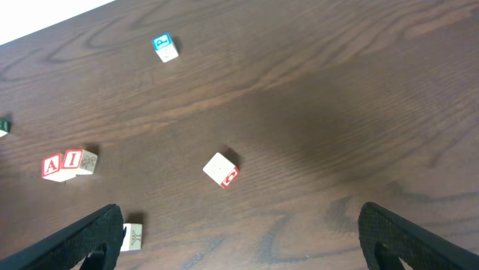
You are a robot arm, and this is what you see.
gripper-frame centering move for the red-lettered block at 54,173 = 27 centimeters to the left, 12 centimeters down
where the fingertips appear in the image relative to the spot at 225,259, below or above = above
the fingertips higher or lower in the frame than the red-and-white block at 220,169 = lower
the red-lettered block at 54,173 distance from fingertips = 36 centimeters
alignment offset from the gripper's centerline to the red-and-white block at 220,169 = 2 centimeters to the left, 9 centimeters down
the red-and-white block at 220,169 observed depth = 30 centimeters
